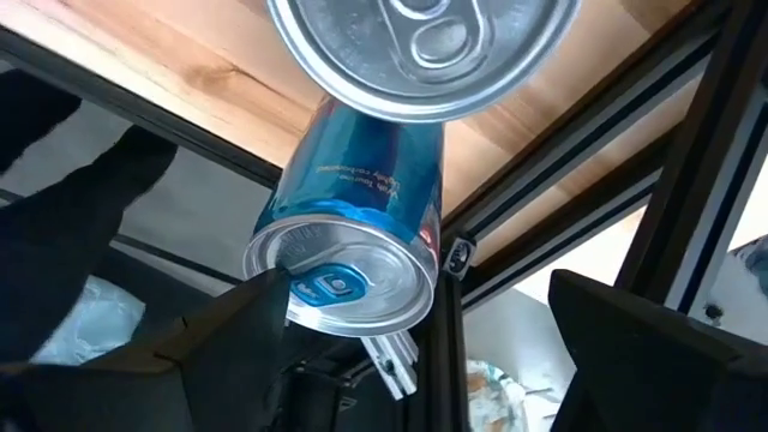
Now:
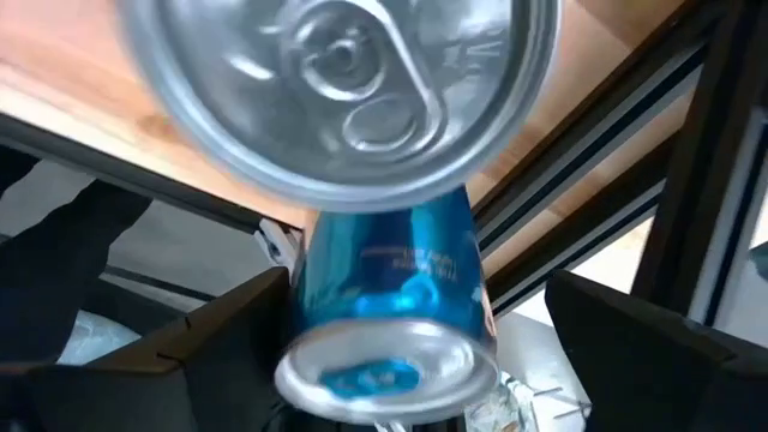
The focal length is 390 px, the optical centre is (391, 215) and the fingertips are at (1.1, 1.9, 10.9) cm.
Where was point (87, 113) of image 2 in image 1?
[135, 60]
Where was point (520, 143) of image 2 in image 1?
[537, 119]
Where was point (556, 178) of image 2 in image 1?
[567, 154]
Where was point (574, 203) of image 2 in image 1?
[582, 182]
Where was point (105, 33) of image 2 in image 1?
out of view
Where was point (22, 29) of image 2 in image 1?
out of view
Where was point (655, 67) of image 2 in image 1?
[670, 52]
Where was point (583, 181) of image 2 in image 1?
[593, 160]
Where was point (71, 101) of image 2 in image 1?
[122, 47]
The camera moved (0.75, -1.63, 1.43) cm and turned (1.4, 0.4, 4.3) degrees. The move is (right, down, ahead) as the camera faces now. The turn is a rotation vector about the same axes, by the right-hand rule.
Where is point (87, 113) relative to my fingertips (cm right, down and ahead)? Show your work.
Match in image 1: (135, 60)
Lens distortion: small
With the camera's turn undone = (135, 60) rotated by (-1.4, -0.4, -4.3) degrees = (123, 90)
Parallax in x = 123 - 87 = 36 px
Pixels from centre = 123 - 391 = -268 px
Depth = (focal length × move right - pixels from centre × move ahead) / parallax = (390 × 0.75 - (-268) × 1.43) / 36 = (292.5 - (-383.24)) / 36 = 675.74 / 36 = 18.8 cm
Right of the camera ≈ -14.9 cm
Down from the camera ≈ -5.0 cm
Offset = (right, down, depth) - fingertips = (-14.9, -5.0, 18.8) - (1.1, 1.9, 10.9) = (-16.0, -6.9, 7.9) cm
Between the fingers? no
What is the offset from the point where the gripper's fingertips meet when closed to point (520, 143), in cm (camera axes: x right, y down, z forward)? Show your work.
Match in image 1: (537, 119)
Lens distortion: small
With the camera's turn undone = (537, 119) rotated by (-1.4, -0.4, -4.3) degrees = (526, 119)
Parallax in y = 119 - 143 = -24 px
Pixels from centre = 119 - 215 = -96 px
Depth = (focal length × move down - pixels from centre × move ahead) / parallax = (390 × (-1.63) - (-96) × 1.43) / (-24) = (-635.7 - (-137.28)) / (-24) = -498.42 / (-24) = 20.8 cm
Right of the camera = (x - centre x) × depth / focal length = (520 - 391) × 20.8 / 390 = 6.9 cm
Down from the camera = (y - centre y) × depth / focal length = (143 - 215) × 20.8 / 390 = -3.8 cm
Offset = (right, down, depth) - fingertips = (6.9, -3.8, 20.8) - (1.1, 1.9, 10.9) = (5.8, -5.7, 9.9) cm
Between the fingers? no
